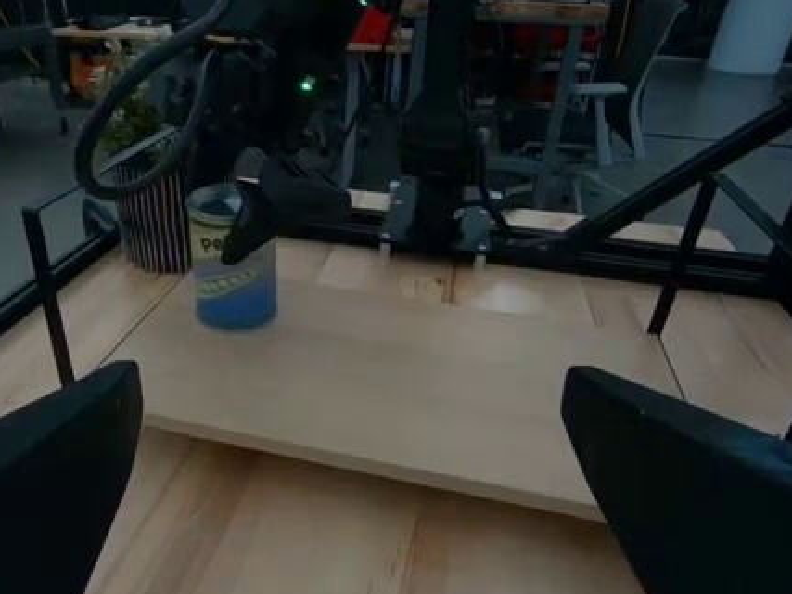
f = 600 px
- Fingertips: closer than 60 centimetres to the can? Yes or no?
= Yes
